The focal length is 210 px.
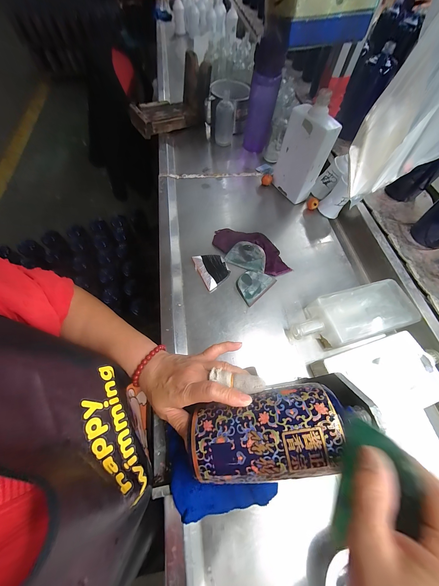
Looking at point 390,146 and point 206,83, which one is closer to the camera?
point 390,146

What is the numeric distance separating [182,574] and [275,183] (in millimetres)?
733

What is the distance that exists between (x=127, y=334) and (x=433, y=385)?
0.47 m

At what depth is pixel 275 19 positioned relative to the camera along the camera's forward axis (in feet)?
1.26

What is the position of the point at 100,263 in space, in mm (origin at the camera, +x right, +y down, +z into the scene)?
(-557, -136, 983)

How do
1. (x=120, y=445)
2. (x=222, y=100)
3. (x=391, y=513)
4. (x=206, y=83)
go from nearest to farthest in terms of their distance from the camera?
(x=391, y=513), (x=120, y=445), (x=222, y=100), (x=206, y=83)

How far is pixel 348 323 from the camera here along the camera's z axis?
35.9cm

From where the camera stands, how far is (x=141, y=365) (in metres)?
0.28

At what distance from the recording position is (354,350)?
1.096ft

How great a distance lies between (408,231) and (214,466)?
2.014 ft

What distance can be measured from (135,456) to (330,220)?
613 mm

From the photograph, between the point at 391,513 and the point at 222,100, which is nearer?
the point at 391,513

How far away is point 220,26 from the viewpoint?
1.06m

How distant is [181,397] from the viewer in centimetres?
23.9

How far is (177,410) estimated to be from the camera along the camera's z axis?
255 mm

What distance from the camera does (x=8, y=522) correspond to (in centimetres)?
13.8

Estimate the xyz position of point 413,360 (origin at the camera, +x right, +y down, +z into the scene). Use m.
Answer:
(0.307, 0.106, 0.332)

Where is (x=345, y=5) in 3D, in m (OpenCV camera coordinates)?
(0.187, -0.427, 0.312)

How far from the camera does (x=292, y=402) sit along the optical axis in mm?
219

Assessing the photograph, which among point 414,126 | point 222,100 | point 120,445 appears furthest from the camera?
point 222,100

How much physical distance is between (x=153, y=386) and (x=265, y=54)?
2.313 feet

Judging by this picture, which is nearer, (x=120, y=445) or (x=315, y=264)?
(x=120, y=445)

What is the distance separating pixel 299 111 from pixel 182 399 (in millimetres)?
560
